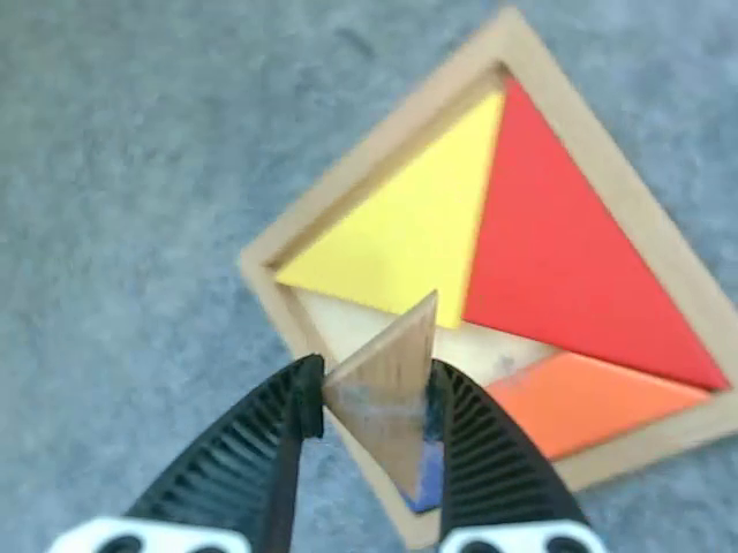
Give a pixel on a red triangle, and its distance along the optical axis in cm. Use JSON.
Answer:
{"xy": [554, 254], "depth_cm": 13.7}

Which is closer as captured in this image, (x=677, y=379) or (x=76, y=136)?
(x=677, y=379)

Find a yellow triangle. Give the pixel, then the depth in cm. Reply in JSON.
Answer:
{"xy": [404, 230], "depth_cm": 15.7}

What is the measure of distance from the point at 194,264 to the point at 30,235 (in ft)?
0.382

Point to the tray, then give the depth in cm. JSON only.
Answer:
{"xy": [375, 159], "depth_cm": 15.8}

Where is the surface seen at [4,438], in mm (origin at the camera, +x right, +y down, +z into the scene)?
(-229, 98, 314)

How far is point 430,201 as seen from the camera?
15.1cm

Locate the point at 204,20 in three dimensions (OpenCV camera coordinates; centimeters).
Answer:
(-6.6, -9.5, 19.3)

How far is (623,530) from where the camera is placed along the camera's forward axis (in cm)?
15.0

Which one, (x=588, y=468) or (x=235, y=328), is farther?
(x=235, y=328)

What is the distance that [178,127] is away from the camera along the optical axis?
206mm

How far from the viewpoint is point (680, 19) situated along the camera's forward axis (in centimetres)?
12.4

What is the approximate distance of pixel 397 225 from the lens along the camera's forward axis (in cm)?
15.8

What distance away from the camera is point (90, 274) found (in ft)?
0.805

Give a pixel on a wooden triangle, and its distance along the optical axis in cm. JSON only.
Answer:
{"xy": [386, 392], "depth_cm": 11.5}

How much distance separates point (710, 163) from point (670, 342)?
0.044 metres

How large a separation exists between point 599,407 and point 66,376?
0.257 m

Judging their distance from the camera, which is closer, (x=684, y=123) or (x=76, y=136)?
(x=684, y=123)

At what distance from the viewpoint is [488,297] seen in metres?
0.147

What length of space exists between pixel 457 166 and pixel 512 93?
23 millimetres

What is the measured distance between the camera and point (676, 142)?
12.9cm
